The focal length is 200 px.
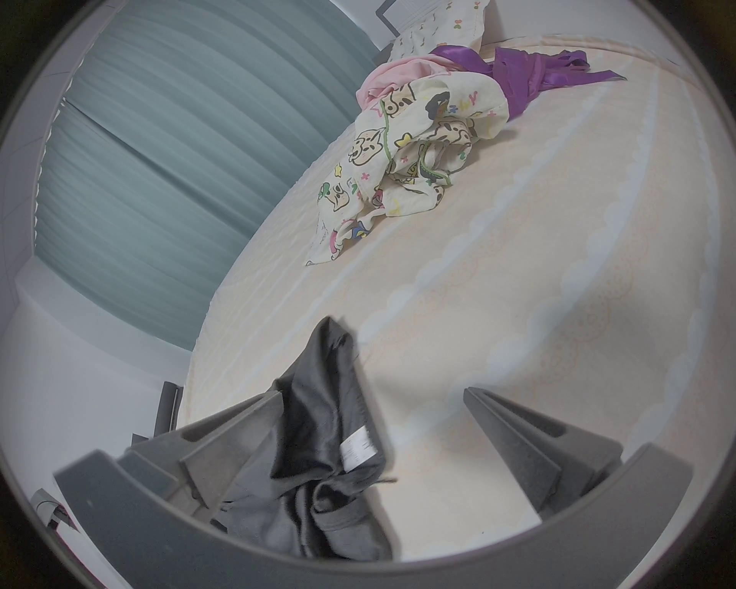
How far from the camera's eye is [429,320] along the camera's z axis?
126 millimetres

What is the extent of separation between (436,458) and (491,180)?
20.5cm

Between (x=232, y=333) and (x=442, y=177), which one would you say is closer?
(x=442, y=177)

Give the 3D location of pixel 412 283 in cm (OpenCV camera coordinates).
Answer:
(3.4, -0.9, 14.7)

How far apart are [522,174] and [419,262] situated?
0.381 feet

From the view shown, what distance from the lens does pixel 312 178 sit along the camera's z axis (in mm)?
644

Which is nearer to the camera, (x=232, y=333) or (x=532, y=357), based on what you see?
(x=532, y=357)

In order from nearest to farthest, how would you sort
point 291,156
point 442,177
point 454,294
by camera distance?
point 454,294 < point 442,177 < point 291,156

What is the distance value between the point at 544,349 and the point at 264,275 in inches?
19.42

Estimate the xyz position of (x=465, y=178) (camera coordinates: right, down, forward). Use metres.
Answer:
(0.093, -0.110, 0.161)

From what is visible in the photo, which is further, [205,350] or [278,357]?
[205,350]

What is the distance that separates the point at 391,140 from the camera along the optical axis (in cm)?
15.0

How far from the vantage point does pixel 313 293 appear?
0.777 feet

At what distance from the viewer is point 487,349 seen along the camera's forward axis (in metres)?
0.094

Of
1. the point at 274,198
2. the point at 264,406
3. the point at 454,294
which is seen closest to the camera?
the point at 264,406

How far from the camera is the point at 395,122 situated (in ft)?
0.503

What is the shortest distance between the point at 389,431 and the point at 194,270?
1963 mm

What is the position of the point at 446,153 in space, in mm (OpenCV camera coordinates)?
(77, -138, 161)

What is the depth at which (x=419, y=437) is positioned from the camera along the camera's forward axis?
9.4 centimetres

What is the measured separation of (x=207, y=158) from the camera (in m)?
0.922

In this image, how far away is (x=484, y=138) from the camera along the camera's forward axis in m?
0.151

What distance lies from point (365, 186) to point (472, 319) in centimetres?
15.5

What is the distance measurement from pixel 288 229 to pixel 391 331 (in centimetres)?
45.1
